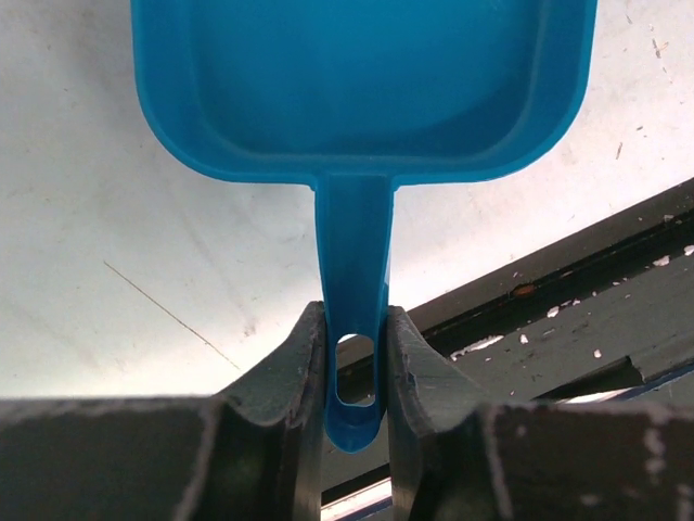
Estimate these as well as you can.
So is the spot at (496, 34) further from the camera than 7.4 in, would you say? No.
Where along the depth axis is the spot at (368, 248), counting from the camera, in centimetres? 12.4 cm.
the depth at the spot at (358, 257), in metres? 0.125 m.
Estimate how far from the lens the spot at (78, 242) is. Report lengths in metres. 0.180 m.
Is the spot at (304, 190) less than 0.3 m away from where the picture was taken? Yes.
